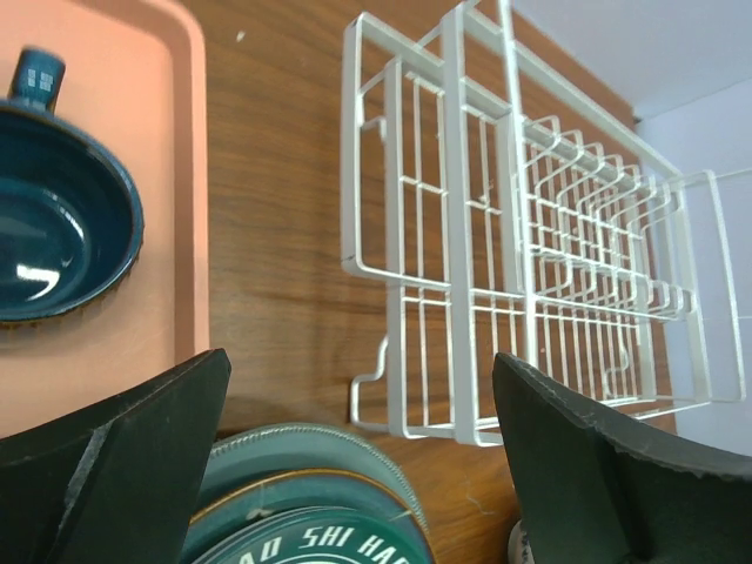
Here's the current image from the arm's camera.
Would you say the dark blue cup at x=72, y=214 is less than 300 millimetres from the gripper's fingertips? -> Yep.
